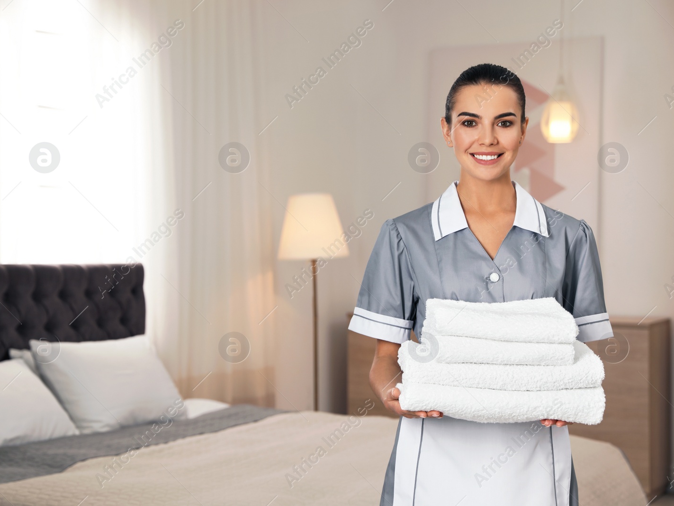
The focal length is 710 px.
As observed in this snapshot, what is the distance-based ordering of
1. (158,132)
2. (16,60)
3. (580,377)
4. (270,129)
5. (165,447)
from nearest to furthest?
1. (580,377)
2. (165,447)
3. (16,60)
4. (158,132)
5. (270,129)

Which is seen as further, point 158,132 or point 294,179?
point 294,179

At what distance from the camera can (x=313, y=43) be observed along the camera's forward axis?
4444 mm

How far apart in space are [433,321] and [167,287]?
104 inches

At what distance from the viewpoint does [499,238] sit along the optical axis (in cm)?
118

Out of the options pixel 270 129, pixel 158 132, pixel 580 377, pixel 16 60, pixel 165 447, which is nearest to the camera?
pixel 580 377

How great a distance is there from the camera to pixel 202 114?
3.66 metres

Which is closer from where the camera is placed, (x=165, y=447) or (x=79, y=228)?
(x=165, y=447)

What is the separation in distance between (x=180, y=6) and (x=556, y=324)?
310 centimetres

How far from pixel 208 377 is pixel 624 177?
8.55 ft

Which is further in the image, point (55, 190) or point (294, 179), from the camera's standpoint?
point (294, 179)

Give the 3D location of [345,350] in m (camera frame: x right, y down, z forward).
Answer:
(0.06, 0.66, 4.77)

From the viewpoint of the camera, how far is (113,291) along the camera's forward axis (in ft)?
10.4

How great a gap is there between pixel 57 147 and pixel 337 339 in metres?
2.32

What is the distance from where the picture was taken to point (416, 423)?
3.77 feet

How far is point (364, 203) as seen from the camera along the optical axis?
492cm

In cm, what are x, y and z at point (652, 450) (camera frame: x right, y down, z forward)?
(161, 101, 363)

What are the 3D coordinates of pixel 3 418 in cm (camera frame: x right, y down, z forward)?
(-111, 55, 234)

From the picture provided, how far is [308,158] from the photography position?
4.42 m

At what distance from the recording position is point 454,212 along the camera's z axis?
1195 mm

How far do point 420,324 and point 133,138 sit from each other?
2.51 meters

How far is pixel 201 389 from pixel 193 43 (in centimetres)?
176

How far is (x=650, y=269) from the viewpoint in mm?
4067
